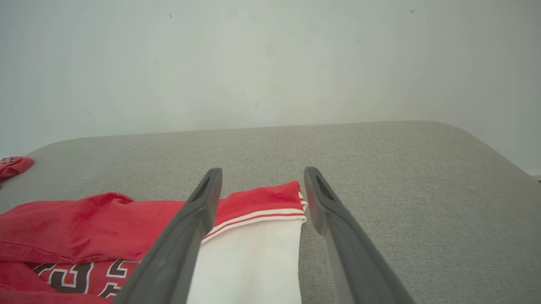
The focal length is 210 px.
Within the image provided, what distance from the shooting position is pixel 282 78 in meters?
0.525

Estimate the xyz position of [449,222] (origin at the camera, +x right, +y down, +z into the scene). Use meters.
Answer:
(0.186, 0.073, 0.207)

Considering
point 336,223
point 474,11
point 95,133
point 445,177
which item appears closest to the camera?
point 336,223

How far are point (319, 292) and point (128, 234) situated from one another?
0.181 m

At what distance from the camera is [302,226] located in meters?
0.216

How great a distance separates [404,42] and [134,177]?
0.590 meters

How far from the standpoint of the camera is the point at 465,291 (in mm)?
156

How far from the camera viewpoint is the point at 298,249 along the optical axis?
188 mm

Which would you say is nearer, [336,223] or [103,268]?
[336,223]

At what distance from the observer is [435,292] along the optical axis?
15.8 centimetres

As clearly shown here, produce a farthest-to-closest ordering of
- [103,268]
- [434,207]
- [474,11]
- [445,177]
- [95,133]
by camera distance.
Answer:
1. [95,133]
2. [474,11]
3. [445,177]
4. [434,207]
5. [103,268]

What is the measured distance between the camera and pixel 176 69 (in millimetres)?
546

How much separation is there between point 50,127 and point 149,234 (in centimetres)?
84.0

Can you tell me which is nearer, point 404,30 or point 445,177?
point 445,177

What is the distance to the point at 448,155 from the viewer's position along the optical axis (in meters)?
0.302

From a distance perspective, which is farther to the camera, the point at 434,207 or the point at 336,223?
the point at 434,207

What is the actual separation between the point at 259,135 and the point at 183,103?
12.67 inches

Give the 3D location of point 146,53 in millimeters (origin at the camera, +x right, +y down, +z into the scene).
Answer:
(-318, -257, 533)

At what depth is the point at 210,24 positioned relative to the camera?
481 millimetres

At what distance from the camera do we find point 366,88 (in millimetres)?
510

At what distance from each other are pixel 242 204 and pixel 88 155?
377 mm

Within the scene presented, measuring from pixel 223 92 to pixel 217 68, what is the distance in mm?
64

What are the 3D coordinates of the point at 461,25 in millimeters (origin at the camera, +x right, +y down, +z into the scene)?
(405, -265, 413)
